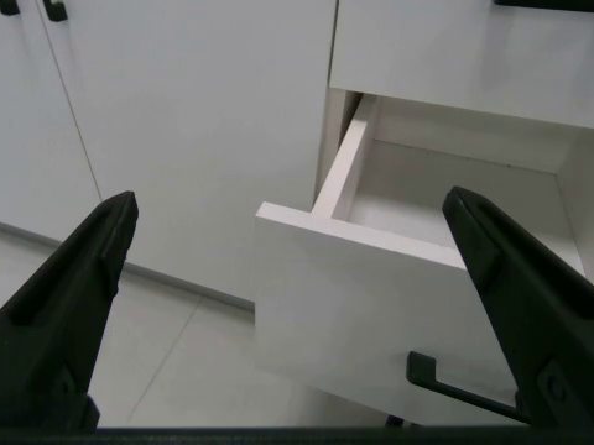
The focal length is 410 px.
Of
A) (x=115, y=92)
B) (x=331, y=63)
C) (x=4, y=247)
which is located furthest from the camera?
(x=4, y=247)

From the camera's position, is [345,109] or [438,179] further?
[438,179]

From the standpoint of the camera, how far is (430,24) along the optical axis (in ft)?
1.286

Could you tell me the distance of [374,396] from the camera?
0.395 metres

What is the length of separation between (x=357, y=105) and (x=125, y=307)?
58.6cm

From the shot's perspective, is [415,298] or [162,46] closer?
[415,298]

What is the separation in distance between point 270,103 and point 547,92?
282mm

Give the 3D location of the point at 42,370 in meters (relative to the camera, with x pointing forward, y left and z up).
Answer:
(0.067, 0.045, -0.026)

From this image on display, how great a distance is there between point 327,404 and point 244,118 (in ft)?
1.579

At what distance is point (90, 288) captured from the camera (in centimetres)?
9.0

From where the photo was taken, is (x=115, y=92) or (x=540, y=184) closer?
(x=115, y=92)

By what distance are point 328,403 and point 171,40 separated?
23.43 inches

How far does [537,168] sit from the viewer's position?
2.099 feet

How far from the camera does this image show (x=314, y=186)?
20.89 inches

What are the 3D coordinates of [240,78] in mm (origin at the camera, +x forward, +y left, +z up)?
(470, 67, 170)

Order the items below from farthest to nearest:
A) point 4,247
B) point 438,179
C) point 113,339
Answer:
point 4,247
point 113,339
point 438,179

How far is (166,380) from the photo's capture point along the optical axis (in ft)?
2.216

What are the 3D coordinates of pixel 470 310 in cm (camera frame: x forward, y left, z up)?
(29.0, -12.1, -6.2)

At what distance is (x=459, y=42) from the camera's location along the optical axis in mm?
395

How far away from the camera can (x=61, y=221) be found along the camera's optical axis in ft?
2.414

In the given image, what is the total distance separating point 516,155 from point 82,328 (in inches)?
27.17

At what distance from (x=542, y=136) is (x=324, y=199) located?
1.402ft

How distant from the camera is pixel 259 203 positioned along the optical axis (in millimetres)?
574
